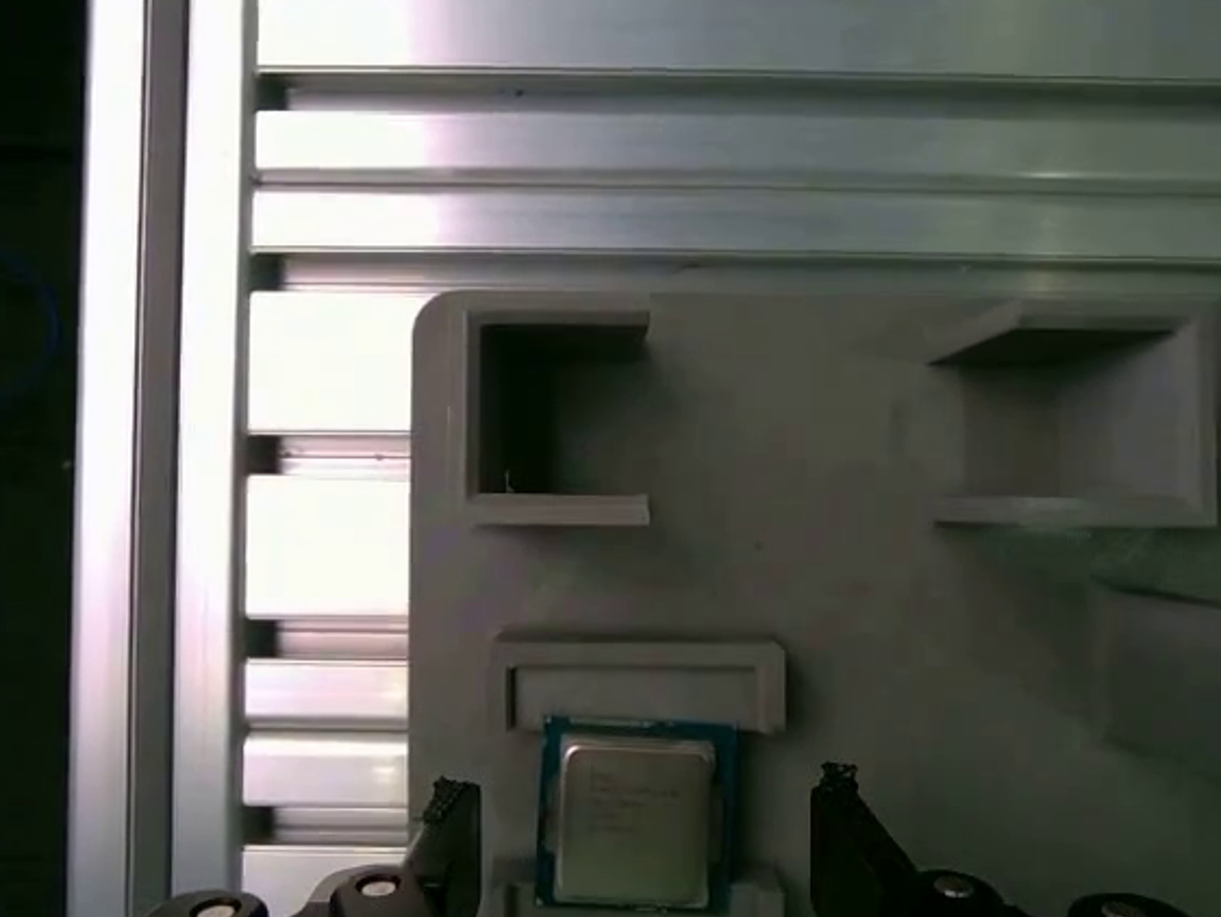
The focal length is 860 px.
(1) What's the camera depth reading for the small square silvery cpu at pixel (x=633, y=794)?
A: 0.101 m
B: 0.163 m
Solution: B
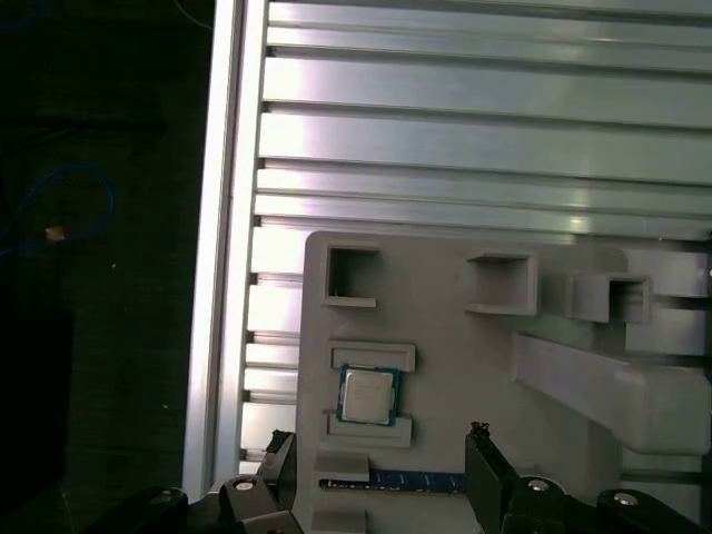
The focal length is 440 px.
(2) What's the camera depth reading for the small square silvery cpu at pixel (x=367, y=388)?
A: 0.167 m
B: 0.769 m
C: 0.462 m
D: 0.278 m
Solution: D
